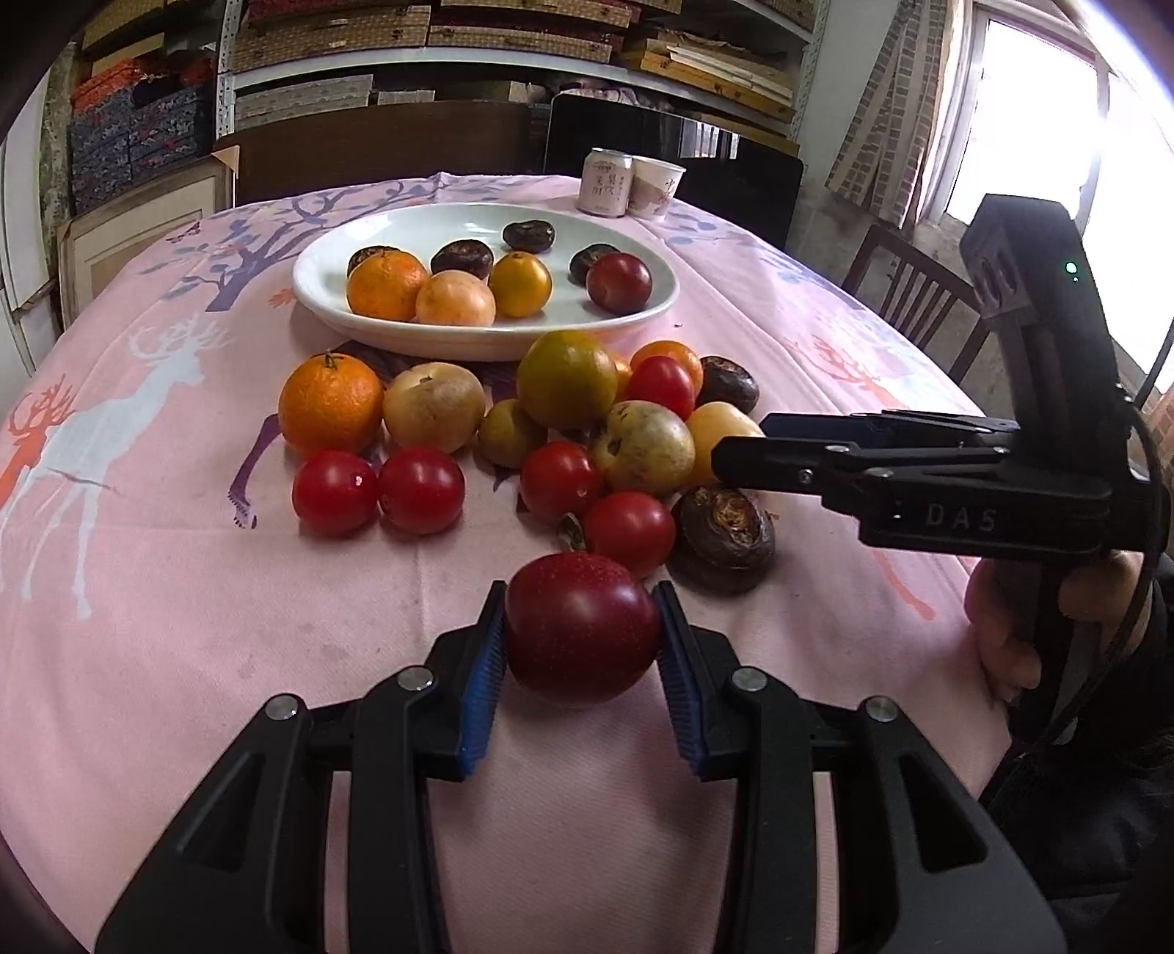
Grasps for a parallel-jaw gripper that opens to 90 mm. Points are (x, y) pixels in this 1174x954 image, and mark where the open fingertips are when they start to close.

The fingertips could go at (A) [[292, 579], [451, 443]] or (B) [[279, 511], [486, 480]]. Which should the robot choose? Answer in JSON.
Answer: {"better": "B", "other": "blocked"}

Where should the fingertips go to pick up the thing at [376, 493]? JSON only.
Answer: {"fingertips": [[277, 507], [497, 501]]}

